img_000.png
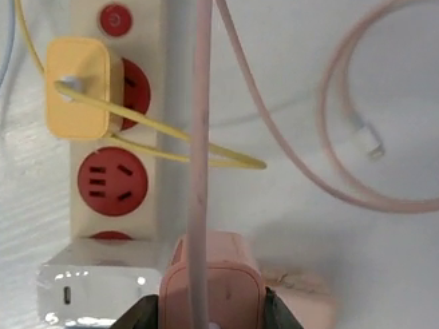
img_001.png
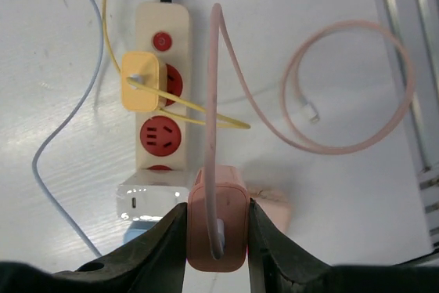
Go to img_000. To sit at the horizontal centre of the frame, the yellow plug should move right.
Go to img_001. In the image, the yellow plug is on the left.
